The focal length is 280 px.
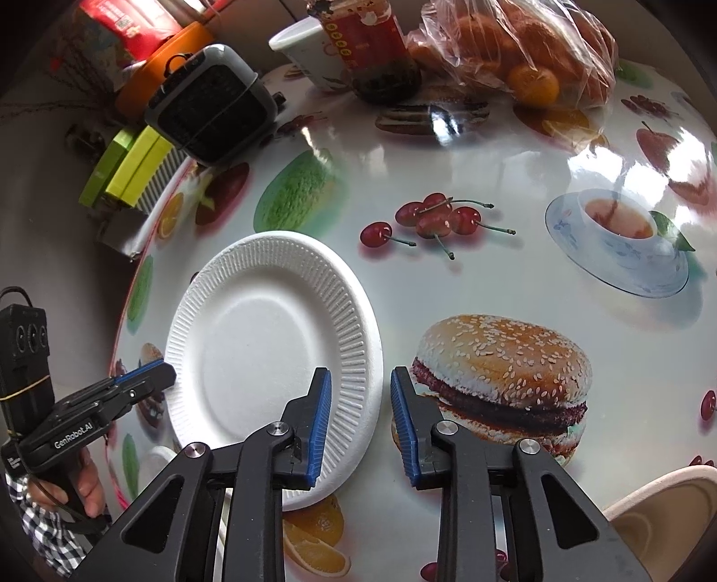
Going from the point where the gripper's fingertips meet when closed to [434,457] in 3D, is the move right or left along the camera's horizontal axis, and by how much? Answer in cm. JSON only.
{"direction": "right", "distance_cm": 2.1}

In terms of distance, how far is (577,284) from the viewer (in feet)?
0.343

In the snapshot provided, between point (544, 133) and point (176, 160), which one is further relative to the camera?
point (176, 160)

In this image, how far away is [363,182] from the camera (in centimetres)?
17.5

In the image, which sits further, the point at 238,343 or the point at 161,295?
the point at 161,295

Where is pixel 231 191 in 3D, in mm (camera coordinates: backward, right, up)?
(-243, -129, 116)

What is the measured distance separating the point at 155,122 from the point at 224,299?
0.704 ft

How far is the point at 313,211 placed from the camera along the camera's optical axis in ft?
0.606

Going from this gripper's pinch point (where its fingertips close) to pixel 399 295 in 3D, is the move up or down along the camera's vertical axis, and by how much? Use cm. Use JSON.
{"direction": "up", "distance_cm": 4.2}

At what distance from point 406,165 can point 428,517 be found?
20.6 centimetres

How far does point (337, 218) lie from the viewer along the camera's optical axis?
0.174 metres

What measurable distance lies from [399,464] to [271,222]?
185mm

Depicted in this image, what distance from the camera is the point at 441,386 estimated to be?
0.394 feet

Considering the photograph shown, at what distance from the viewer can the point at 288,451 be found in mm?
72

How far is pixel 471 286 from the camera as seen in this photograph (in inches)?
5.03

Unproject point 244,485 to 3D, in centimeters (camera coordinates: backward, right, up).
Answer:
(-5.3, -2.8, -4.4)

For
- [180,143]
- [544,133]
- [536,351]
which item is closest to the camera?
[536,351]

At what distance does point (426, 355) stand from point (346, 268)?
0.059 m

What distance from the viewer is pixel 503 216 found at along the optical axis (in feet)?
0.427

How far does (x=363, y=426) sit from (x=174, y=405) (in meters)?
0.150

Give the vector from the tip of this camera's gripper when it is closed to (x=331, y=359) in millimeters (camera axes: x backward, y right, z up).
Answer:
(-11, -15, 8)

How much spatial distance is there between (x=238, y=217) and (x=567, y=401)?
0.268 m

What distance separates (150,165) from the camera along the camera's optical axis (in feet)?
1.181

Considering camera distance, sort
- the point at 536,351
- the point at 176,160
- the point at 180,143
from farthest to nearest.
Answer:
the point at 176,160 > the point at 180,143 > the point at 536,351

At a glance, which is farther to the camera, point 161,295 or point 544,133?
point 161,295

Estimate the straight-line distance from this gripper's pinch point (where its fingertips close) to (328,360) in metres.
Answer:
0.022

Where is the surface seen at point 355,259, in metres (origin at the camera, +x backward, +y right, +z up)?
(-0.158, -0.002, 0.026)
